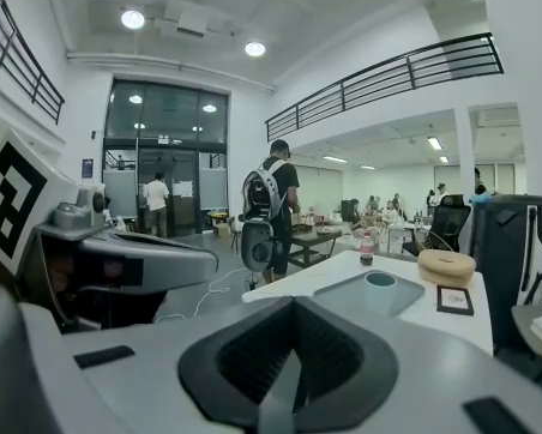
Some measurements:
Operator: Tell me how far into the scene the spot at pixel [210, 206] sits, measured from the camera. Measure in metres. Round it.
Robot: Looks like 5.80 metres.
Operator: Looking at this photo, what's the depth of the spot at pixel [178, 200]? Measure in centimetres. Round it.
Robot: I'd say 528 centimetres.
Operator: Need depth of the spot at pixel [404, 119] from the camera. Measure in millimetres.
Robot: The spot at pixel [404, 119] sits about 2348 millimetres away.
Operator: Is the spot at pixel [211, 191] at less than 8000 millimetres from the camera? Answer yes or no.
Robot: Yes
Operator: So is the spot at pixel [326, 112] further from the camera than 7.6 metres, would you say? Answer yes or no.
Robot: No
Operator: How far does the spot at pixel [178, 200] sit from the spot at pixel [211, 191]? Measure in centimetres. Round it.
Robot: 108 centimetres or so.
